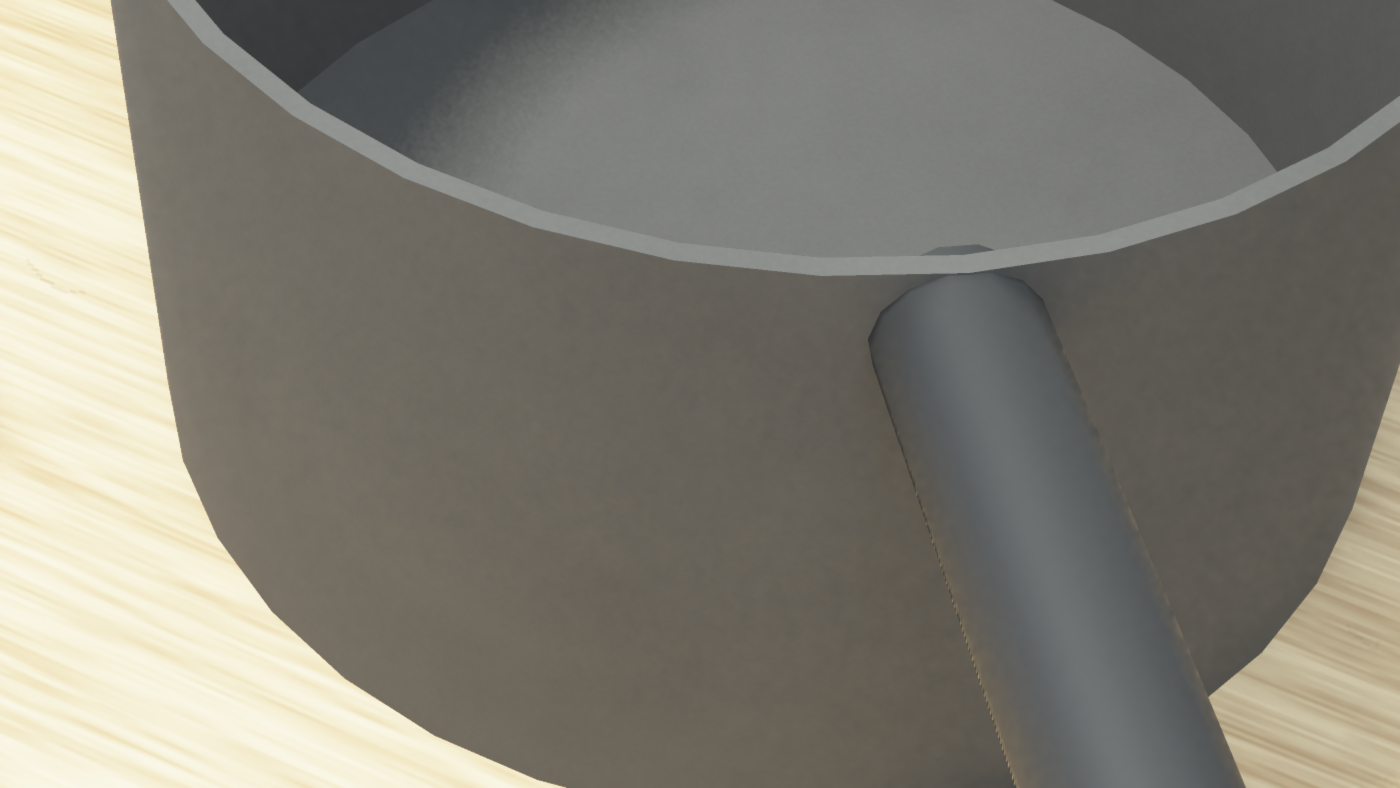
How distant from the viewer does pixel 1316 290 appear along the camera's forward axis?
0.433 m

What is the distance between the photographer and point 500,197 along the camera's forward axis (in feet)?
1.323

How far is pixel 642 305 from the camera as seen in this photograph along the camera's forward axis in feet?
1.328

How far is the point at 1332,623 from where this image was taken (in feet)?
1.682

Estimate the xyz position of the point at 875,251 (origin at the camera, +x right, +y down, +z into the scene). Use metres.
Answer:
(0.029, -0.023, 0.556)

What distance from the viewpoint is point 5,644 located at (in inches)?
19.67

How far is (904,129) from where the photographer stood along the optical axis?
576 millimetres

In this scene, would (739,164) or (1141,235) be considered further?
(739,164)

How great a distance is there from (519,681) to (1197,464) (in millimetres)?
99

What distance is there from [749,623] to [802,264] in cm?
6.9

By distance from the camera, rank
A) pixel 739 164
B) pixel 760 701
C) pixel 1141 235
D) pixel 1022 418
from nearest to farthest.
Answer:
pixel 1022 418 < pixel 1141 235 < pixel 760 701 < pixel 739 164

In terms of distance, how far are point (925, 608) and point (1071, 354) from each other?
0.050 meters

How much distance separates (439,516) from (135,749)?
69 mm

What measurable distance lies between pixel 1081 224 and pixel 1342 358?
0.112m

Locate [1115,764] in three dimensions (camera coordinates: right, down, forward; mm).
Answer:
(41, 36, 333)

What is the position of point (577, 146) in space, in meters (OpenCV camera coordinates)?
(-0.021, -0.042, 0.570)

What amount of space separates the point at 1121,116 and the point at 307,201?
202 millimetres

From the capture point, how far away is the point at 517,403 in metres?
0.426

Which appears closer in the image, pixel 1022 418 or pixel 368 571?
pixel 1022 418

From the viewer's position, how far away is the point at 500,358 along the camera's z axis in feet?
1.381

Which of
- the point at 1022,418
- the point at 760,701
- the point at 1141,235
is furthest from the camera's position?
the point at 760,701

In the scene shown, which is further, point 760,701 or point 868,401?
point 760,701

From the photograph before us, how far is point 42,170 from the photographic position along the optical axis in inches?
22.32
